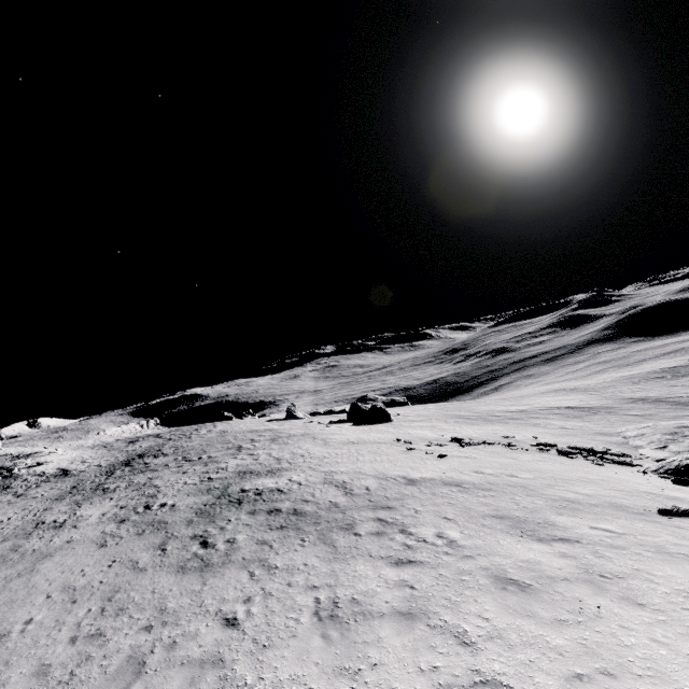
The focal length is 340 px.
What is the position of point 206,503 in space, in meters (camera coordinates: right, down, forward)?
(-7.14, 8.20, 17.78)

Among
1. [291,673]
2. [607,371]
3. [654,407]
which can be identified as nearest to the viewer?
[291,673]

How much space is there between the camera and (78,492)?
28.0 meters

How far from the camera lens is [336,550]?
1063 centimetres

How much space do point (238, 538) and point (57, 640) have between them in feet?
17.2

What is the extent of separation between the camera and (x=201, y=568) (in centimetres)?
1100

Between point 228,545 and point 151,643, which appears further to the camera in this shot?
point 228,545

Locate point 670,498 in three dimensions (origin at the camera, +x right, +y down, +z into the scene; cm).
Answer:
(1213, 576, 1284)

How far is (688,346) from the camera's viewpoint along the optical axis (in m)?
78.4

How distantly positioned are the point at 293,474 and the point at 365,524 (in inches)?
350

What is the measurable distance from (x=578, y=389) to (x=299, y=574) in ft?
219

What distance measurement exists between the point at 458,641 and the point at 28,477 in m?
51.5

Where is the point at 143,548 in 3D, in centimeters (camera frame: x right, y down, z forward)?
(-790, 803, 1355)

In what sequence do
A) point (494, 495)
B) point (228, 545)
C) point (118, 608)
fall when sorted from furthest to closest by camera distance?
1. point (494, 495)
2. point (228, 545)
3. point (118, 608)

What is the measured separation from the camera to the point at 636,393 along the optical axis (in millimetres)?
48375

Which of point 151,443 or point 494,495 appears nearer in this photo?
point 494,495

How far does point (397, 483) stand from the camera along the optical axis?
53.6 ft

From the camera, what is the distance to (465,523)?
1134cm

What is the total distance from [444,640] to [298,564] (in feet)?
16.6

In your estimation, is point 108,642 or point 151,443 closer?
point 108,642

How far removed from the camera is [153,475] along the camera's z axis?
27531 mm

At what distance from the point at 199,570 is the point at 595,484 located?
634 inches

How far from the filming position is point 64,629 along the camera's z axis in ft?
30.0
